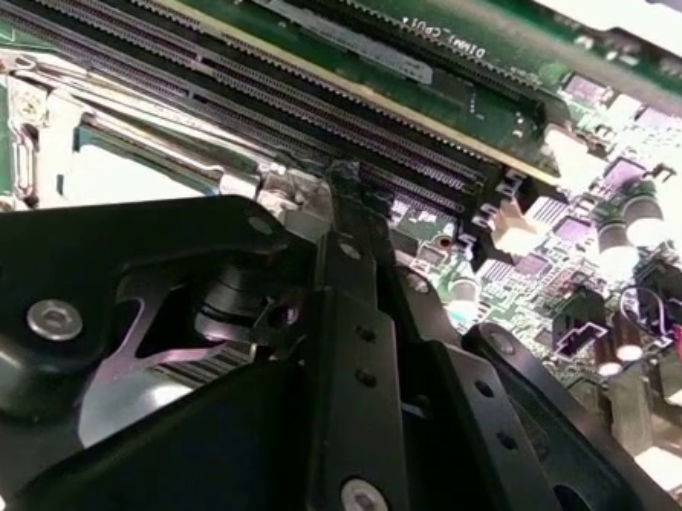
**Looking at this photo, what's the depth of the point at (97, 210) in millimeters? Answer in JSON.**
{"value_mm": 94}

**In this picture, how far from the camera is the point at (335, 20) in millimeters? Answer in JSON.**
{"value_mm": 116}

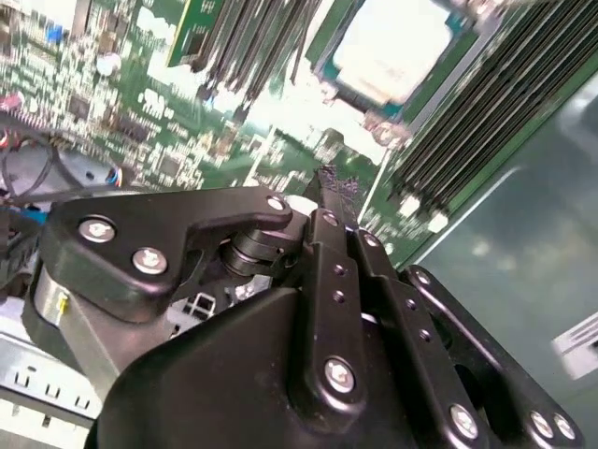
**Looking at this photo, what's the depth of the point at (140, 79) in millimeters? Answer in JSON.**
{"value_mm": 198}

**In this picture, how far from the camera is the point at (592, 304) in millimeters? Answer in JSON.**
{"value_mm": 129}

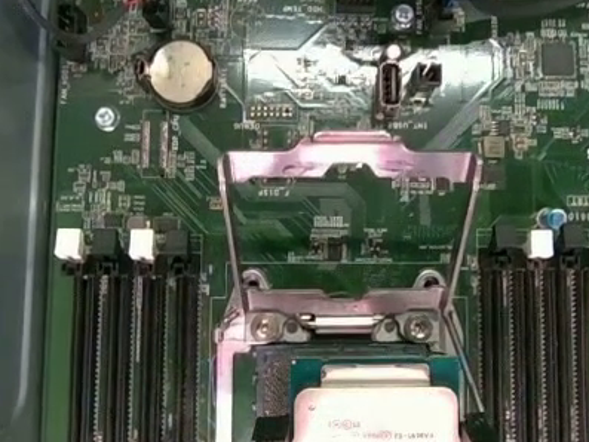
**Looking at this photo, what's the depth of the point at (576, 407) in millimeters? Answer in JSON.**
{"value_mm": 175}

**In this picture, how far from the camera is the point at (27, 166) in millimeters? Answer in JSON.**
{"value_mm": 181}

